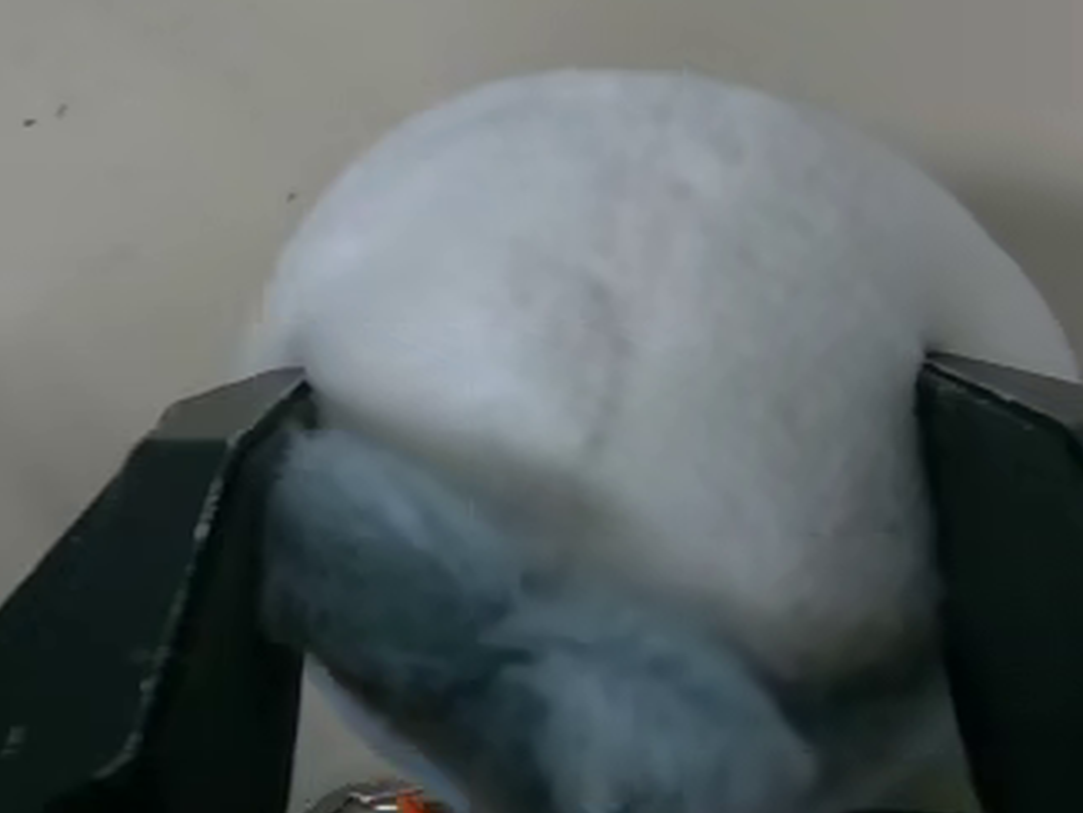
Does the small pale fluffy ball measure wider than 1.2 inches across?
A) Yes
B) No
A
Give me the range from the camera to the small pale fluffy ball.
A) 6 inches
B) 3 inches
B
